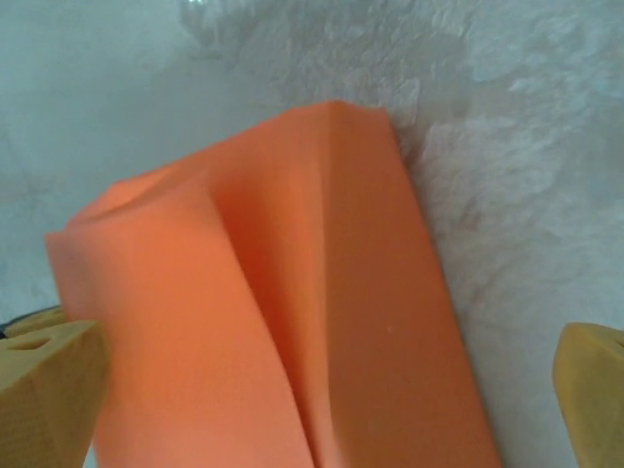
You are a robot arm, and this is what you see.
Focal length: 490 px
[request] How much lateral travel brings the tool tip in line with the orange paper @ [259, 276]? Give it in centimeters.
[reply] 1.9 cm left.
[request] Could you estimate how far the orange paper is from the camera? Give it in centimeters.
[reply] 12.3 cm.
